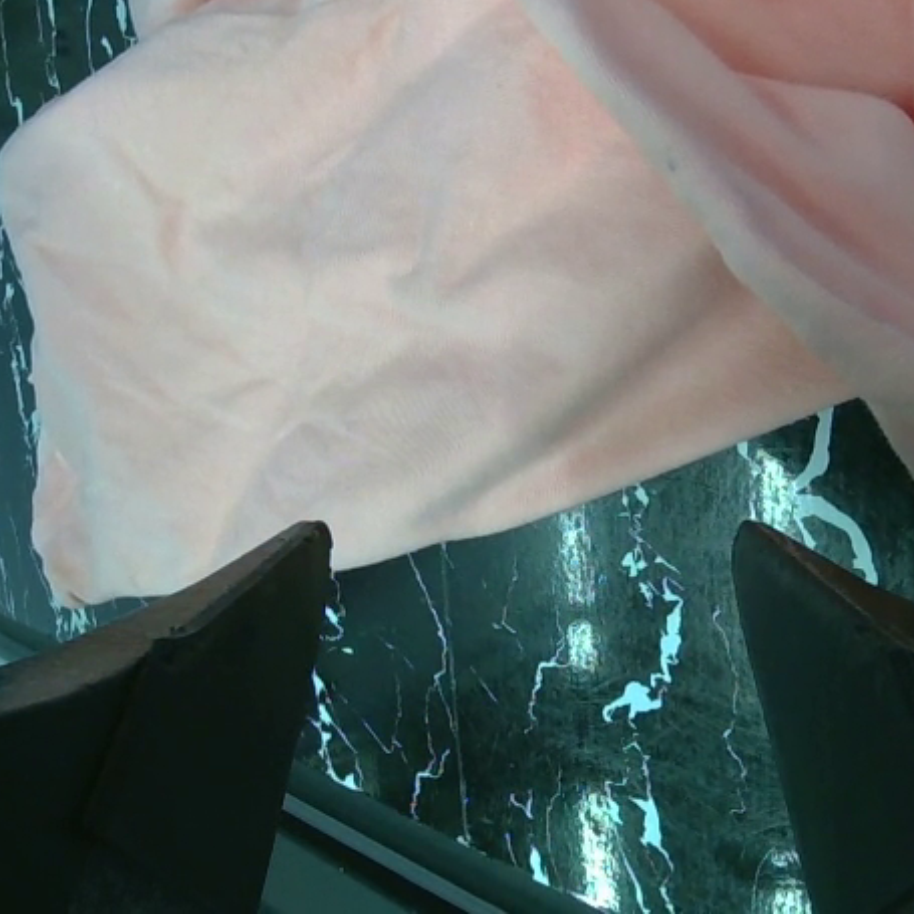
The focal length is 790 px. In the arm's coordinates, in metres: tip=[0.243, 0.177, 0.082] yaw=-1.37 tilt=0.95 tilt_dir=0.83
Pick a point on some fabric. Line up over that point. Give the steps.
Fabric: pixel (420, 246)
Where the gripper would land: (704, 483)
Gap right in the picture ≈ -0.074 m
Gap up in the picture ≈ 0.063 m
Picture right, in the arm's axes = (cos(yaw), sin(yaw)) = (cos(-1.37), sin(-1.37)) = (0.199, -0.980)
Picture up, in the arm's axes = (-sin(yaw), cos(yaw)) = (0.980, 0.199)
Move = gap right × picture right + gap up × picture up = -0.074 × (0.199, -0.980) + 0.063 × (0.980, 0.199) = (0.047, 0.085) m
Target = tip + move = (0.243, 0.177) + (0.047, 0.085) = (0.290, 0.262) m
Length of the move = √(0.047² + 0.085²) = 0.097 m
Already lined up (within 0.02 m)? 0.097 ≥ 0.02, so no
